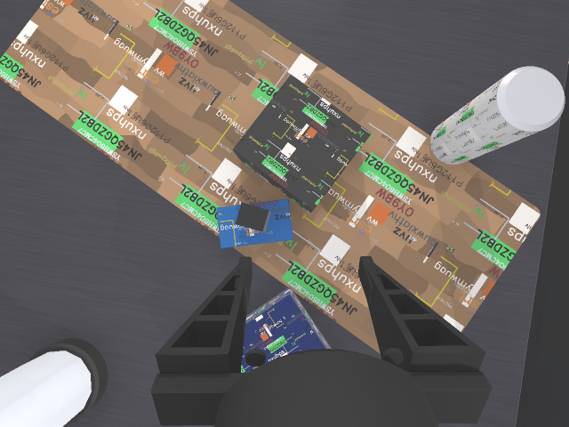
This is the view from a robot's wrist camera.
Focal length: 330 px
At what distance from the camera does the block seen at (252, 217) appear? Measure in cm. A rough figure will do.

roughly 33 centimetres

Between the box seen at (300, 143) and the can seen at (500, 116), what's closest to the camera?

the can

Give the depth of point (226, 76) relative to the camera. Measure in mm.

roughly 400 millimetres

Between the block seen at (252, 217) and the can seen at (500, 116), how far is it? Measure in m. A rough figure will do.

roughly 0.23 metres

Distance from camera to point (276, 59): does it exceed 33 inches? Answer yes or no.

no

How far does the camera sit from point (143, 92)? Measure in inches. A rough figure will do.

roughly 16 inches

